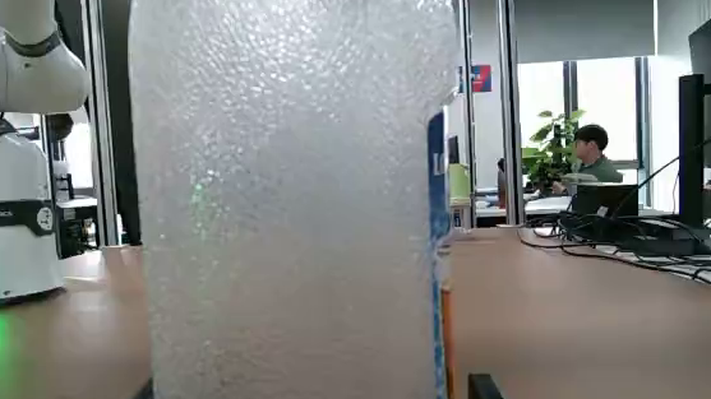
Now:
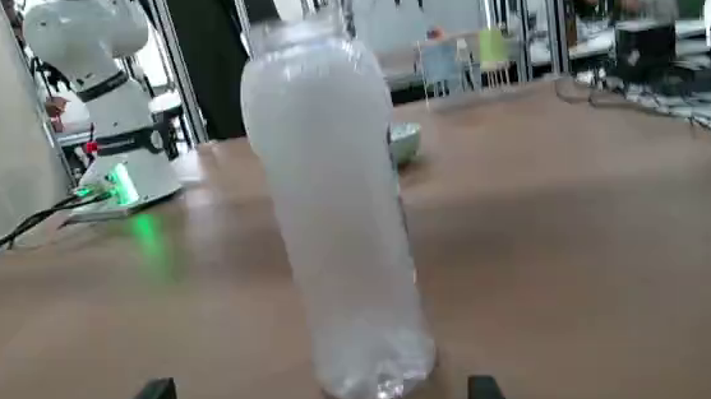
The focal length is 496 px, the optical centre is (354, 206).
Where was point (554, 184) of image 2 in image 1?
[572, 331]
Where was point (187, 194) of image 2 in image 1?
[70, 296]
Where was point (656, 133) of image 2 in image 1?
[662, 286]
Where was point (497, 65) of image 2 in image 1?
[458, 203]
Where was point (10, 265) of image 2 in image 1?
out of view
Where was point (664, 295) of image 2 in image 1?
out of view
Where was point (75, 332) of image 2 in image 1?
out of view
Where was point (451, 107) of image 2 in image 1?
hidden
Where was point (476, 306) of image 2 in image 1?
out of view
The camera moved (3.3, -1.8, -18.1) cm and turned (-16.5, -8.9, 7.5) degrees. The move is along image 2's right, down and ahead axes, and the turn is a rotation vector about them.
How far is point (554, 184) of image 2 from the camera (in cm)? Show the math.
In image 1: (572, 331)
Lens distortion: small
With the camera's turn undone = (572, 331) rotated by (16.5, 8.9, -7.5) degrees = (671, 154)
Shift in x = 671 - 554 = 117 px
Pixels from centre = 671 - 354 = 317 px
Depth = (focal length * move right - pixels from centre * move ahead) / shift = (496 * 3.3 - 317 * (-18.1)) / 117 = (1636.8 - (-5737.7)) / 117 = 7374.5 / 117 = 63.0 cm
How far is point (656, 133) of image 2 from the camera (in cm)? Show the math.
In image 1: (662, 286)
Lens distortion: small
With the camera's turn undone = (662, 286) rotated by (16.5, 8.9, -7.5) degrees = (783, 91)
Shift in x = 783 - 656 = 127 px
Pixels from centre = 783 - 354 = 429 px
Depth = (focal length * move right - pixels from centre * move ahead) / shift = (496 * 3.3 - 429 * (-18.1)) / 127 = (1636.8 - (-7764.9)) / 127 = 9401.7 / 127 = 74.0 cm
